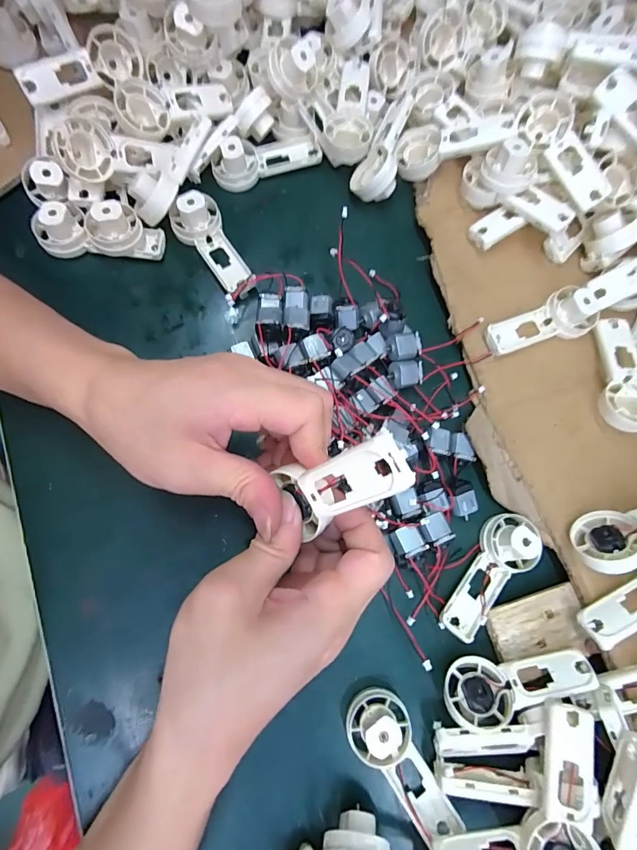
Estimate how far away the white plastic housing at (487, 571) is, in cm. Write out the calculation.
Endpoints: (528, 520), (448, 631)
Real span: about 9.5 cm
Span in pixels = sqrt((528 - 448)^2 + (631 - 520)^2) = 137 px
Focal length: about 420 px
Depth = focal length * real span / span in pixels = 420 * 9.5 / 137 = 29.1 cm
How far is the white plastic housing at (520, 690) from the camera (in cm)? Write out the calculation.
Endpoints: (443, 693), (598, 685)
Real span: about 9.7 cm
Span in pixels = sqrt((598 - 443)^2 + (693 - 685)^2) = 155 px
Depth = focal length * real span / span in pixels = 420 * 9.7 / 155 = 26.3 cm
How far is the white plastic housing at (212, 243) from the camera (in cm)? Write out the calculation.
Endpoints: (182, 193), (232, 293)
Real span: about 8.7 cm
Span in pixels = sqrt((232 - 182)^2 + (293 - 193)^2) = 112 px
Depth = focal length * real span / span in pixels = 420 * 8.7 / 112 = 32.6 cm
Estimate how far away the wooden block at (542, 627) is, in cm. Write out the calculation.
Endpoints: (489, 638), (580, 605)
Real span: about 6.5 cm
Span in pixels = sqrt((580 - 489)^2 + (638 - 605)^2) = 97 px
Depth = focal length * real span / span in pixels = 420 * 6.5 / 97 = 28.1 cm
